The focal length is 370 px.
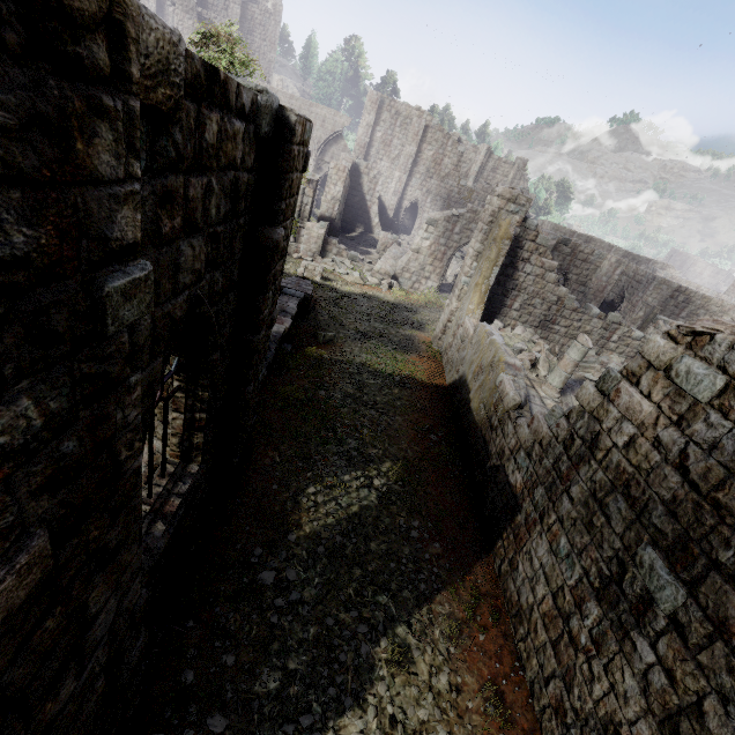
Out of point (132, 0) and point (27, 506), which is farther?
point (27, 506)

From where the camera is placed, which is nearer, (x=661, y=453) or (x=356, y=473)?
(x=661, y=453)

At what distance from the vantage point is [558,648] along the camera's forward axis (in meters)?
5.55

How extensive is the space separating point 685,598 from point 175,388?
6.47 meters

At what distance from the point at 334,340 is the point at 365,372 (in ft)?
7.39

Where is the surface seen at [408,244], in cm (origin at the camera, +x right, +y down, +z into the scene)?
(394, -1180, 3540)

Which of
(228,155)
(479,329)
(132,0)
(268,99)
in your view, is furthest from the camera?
(479,329)

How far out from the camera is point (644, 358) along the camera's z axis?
18.7 ft

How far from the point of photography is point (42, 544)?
5.24 ft

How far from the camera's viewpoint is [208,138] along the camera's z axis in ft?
9.76

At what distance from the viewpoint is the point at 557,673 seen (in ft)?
17.9

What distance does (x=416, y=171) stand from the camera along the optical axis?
39955 mm

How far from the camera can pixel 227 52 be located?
8.90 metres

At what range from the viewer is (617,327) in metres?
16.9

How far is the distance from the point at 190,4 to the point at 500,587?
57149 mm

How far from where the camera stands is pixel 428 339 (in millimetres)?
18608

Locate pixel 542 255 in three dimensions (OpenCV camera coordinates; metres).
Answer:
(7.42, -4.73, 15.66)

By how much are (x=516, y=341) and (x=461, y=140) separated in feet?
137

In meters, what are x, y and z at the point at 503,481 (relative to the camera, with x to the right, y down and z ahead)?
(3.08, 2.58, 8.38)

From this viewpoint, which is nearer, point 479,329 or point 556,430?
point 556,430

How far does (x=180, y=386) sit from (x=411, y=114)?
139 ft

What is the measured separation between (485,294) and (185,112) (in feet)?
46.0

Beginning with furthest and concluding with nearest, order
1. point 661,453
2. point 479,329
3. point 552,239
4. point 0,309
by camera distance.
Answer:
point 552,239, point 479,329, point 661,453, point 0,309
